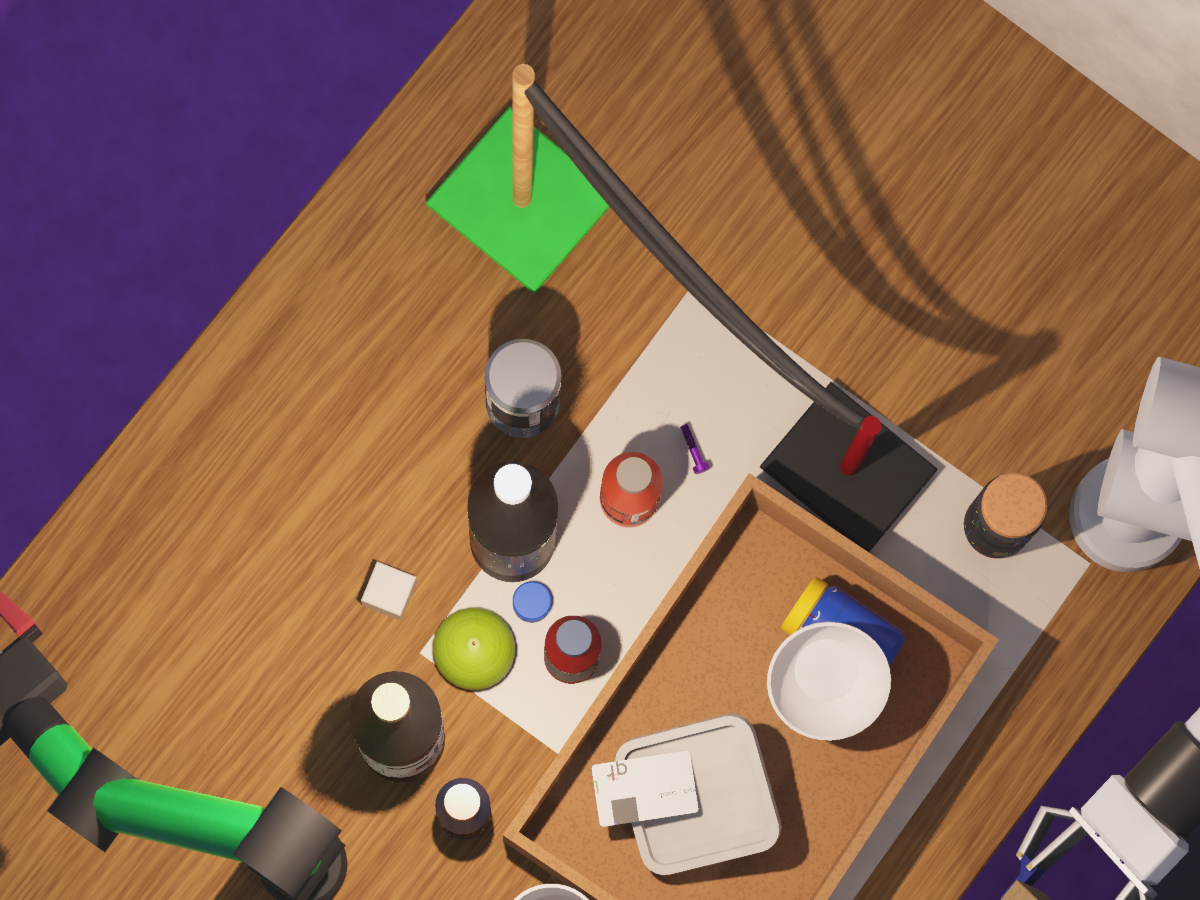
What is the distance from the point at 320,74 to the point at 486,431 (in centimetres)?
113.2

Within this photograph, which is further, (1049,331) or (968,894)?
(968,894)

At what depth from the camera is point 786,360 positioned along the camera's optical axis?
2980mm

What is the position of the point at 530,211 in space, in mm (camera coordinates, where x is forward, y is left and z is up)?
(3188, 62, 214)

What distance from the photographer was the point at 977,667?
3.064 metres

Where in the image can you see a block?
(389, 591)

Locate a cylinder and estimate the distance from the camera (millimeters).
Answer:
[531,602], 3119 millimeters

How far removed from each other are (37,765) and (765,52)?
0.935 metres

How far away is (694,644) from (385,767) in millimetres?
319

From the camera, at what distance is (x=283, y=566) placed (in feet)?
10.304

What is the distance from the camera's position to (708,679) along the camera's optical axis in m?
3.129

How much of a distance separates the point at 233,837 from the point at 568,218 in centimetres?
72.5

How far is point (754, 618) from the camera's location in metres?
3.139

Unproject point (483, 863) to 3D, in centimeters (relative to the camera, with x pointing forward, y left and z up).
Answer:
(309.8, 10.2, -36.1)

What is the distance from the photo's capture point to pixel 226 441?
3159mm

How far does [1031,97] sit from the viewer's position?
3.235m

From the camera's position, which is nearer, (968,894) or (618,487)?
(618,487)

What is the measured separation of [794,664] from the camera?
3077mm
